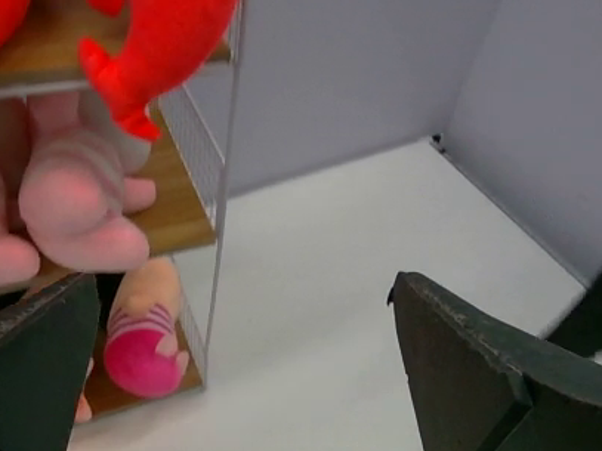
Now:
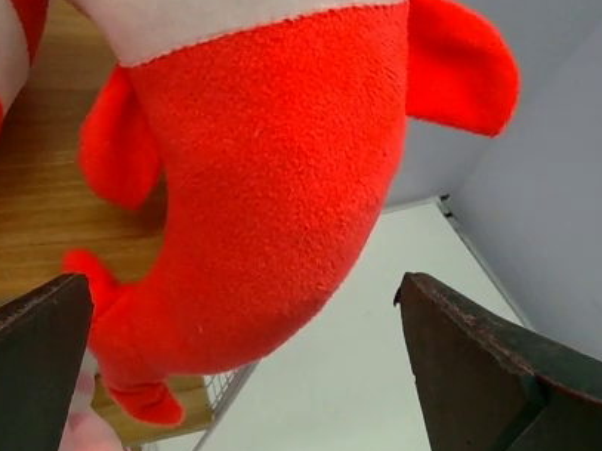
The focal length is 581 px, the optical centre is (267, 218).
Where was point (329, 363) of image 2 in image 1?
[342, 270]
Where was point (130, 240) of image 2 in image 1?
[120, 45]
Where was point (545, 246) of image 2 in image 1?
[527, 153]
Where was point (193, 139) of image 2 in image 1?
out of view
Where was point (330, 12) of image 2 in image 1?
out of view
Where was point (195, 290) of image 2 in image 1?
[147, 27]
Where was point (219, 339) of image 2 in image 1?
[165, 54]
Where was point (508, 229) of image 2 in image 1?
[495, 149]
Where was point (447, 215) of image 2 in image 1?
[441, 151]
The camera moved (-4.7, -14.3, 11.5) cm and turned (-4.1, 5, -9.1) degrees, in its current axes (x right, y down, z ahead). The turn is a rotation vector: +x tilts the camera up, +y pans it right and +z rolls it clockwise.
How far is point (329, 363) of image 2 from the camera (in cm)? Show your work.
Same point in image 1: (342, 270)
Lens distortion: small
Without the rotation = (342, 270) rotated by (4.1, -5, 9.1) degrees = (285, 235)
Disparity in y = 235 - 363 = -128 px
Pixels from centre = 235 - 218 = 17 px
Depth = (focal length * move down - pixels from centre * move ahead) / disparity = (581 * (-14.3) - 17 * 11.5) / (-128) = (-8308.3 - 195.5) / (-128) = -8503.8 / (-128) = 66.4 cm
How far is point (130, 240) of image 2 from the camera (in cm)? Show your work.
Same point in image 1: (120, 45)
Lens distortion: small
Without the rotation = (120, 45) rotated by (4.1, -5, 9.1) degrees = (95, -33)
Disparity in y = -33 - 240 = -273 px
Pixels from centre = -33 - 218 = -251 px
Depth = (focal length * move down - pixels from centre * move ahead) / disparity = (581 * (-14.3) - (-251) * 11.5) / (-273) = (-8308.3 - (-2886.5)) / (-273) = -5421.8 / (-273) = 19.9 cm
